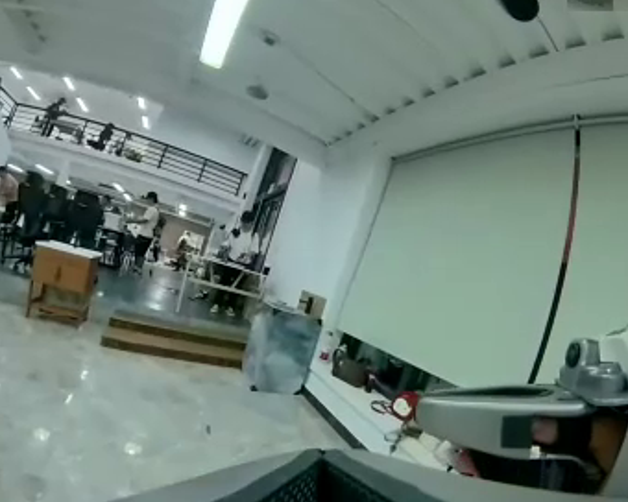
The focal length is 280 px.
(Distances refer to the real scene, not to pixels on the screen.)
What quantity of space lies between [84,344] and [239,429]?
1626 mm

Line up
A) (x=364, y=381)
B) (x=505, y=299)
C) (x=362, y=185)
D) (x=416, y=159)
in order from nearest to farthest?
(x=505, y=299) → (x=364, y=381) → (x=416, y=159) → (x=362, y=185)

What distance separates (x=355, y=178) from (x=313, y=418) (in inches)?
94.01

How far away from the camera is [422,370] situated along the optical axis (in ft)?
5.67

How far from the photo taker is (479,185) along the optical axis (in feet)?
6.12

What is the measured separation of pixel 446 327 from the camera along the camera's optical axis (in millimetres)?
1699

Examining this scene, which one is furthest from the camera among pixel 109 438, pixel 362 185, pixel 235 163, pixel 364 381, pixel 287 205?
pixel 235 163

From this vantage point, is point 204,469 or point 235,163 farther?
point 235,163

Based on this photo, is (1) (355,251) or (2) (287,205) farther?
(2) (287,205)

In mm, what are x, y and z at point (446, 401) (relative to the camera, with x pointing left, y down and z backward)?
(-81, 88, -142)

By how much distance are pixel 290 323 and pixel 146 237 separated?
344.8 cm

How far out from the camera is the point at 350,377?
206.0 centimetres

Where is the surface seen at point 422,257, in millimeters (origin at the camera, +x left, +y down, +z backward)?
(-830, 31, -2088)

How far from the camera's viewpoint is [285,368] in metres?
2.37

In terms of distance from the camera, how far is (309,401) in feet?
7.59

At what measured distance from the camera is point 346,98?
262.2 cm

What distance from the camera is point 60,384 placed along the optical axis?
1281mm

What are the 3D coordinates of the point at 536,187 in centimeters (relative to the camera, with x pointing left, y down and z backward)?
(-136.1, -45.6, -149.1)

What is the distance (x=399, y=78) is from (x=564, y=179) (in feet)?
4.73

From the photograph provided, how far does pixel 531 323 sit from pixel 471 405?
5.276 ft

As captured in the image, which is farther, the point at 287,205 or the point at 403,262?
the point at 287,205

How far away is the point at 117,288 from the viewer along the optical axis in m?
3.25

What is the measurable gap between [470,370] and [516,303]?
484 mm
